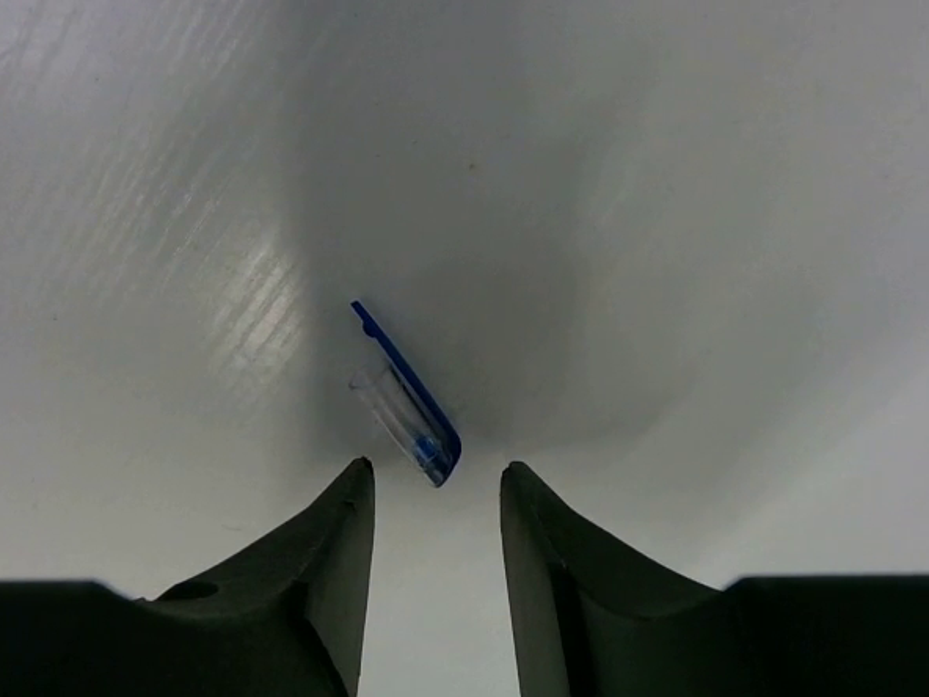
Along the approach direction, how far must the gripper still advance to reach the blue clip at <433, 451> in centimetres? Answer: 0.6 centimetres
